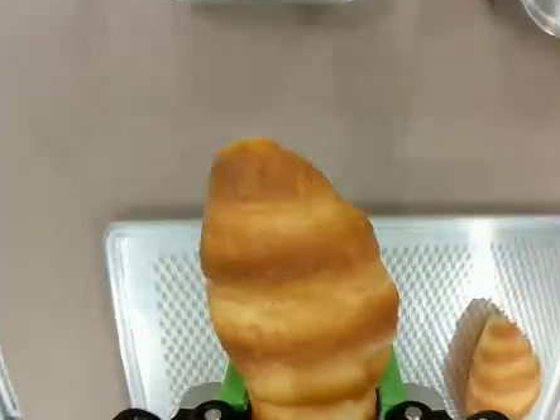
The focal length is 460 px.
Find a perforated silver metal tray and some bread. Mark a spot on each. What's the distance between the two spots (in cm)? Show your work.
Perforated silver metal tray: pixel (532, 267), depth ≈ 35.1 cm
Bread: pixel (302, 292), depth ≈ 9.9 cm
Gap across the image ≈ 18.6 cm
Depth gap = 35.1 - 9.9 = 25.2 cm
Distance = √(gap across the image² + depth gap²) = √(18.6² + 25.2²) = 31.3 cm
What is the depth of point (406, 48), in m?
0.277
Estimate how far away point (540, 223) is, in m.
0.337
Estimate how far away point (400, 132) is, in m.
0.295
